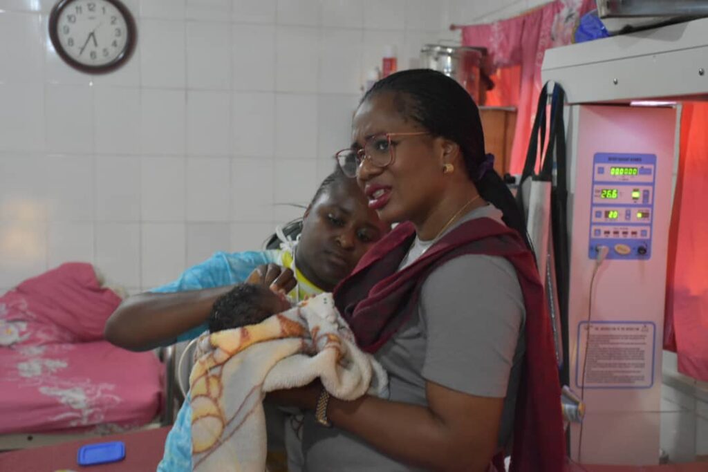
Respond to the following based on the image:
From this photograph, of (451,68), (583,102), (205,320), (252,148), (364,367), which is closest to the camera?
(364,367)

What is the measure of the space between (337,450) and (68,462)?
2.50 feet

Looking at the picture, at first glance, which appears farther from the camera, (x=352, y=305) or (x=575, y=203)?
(x=575, y=203)

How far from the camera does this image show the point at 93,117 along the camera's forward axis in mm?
3459

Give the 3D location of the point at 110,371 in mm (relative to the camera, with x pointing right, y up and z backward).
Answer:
(-989, -552, -2939)

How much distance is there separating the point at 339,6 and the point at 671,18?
2532 mm

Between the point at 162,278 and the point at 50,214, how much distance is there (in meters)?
0.61

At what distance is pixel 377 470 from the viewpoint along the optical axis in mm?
1023

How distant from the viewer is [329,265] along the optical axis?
1.45 metres

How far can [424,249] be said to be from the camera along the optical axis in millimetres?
1101

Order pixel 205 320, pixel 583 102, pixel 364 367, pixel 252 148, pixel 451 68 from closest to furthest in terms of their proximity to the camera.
1. pixel 364 367
2. pixel 205 320
3. pixel 583 102
4. pixel 451 68
5. pixel 252 148

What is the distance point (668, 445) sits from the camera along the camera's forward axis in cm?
209

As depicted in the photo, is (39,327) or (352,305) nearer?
(352,305)

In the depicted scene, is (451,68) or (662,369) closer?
(662,369)

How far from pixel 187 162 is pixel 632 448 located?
2.51 meters

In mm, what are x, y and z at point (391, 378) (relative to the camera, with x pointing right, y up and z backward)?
(55, -208, -1056)

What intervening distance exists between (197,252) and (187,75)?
0.87m

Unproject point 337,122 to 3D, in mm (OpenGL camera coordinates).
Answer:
(-84, 588, -3746)

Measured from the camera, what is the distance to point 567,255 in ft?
5.76

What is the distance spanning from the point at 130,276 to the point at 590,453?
2.49 meters

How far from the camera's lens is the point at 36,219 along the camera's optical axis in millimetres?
3455

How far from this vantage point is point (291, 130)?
3.68 m

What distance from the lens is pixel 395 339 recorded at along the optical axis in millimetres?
1048
